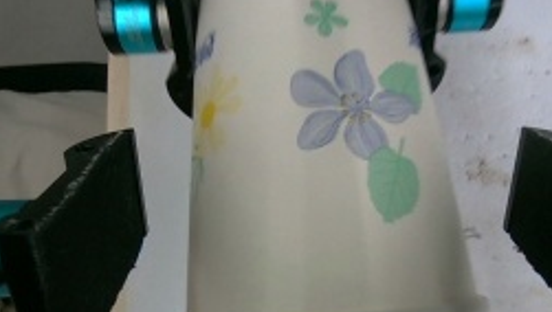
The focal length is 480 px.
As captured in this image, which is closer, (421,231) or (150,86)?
(421,231)

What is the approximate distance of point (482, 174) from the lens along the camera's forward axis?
0.23m

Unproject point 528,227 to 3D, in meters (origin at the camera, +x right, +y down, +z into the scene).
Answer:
(0.054, 0.015, 0.099)

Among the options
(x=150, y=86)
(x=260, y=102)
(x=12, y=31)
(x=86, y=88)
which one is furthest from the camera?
(x=12, y=31)

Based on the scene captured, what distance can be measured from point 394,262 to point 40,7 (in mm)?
1167

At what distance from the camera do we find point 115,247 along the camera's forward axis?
89mm

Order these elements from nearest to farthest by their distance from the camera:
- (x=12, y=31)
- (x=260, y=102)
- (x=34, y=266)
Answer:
(x=34, y=266), (x=260, y=102), (x=12, y=31)

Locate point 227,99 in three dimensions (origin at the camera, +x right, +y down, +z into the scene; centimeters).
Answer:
(-0.9, -1.0, 9.1)

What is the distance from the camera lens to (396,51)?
0.09 m

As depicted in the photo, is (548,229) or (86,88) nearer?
(548,229)

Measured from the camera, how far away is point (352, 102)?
85mm

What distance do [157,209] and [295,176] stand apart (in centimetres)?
16.7

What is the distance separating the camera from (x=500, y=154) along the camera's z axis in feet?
0.75

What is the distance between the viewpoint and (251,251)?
8.1 centimetres

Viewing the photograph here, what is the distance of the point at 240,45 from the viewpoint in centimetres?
9.3

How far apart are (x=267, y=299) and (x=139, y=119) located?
19.5 cm

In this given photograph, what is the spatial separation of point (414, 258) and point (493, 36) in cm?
21.3

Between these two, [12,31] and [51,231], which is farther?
[12,31]

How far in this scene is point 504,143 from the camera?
231 millimetres

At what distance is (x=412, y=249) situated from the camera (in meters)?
0.08

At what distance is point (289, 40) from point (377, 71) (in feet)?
0.06

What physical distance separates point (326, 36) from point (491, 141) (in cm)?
17.3

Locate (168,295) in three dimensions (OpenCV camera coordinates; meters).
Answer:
(-0.050, 0.065, 0.220)
